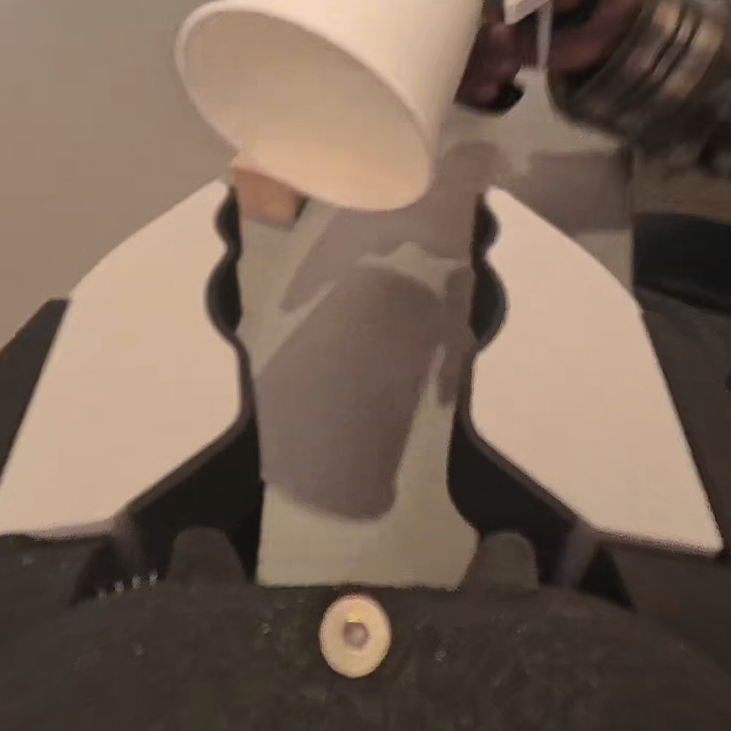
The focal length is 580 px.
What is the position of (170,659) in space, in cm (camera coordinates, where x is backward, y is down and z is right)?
(-5.4, 2.3, -1.6)

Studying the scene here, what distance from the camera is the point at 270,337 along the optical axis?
326 mm

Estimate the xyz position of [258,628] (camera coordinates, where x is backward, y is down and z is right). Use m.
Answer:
(-0.056, 0.021, -0.009)

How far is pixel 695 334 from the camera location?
0.511 m

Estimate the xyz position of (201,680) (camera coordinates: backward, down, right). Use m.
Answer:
(-0.053, 0.024, -0.013)

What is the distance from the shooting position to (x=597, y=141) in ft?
1.388

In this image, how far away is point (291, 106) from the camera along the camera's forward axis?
170 mm

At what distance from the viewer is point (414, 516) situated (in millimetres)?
292

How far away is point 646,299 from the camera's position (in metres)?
0.660

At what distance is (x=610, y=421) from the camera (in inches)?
3.01

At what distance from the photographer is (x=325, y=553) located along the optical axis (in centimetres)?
28.3

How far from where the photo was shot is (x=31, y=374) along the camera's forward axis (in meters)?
0.079
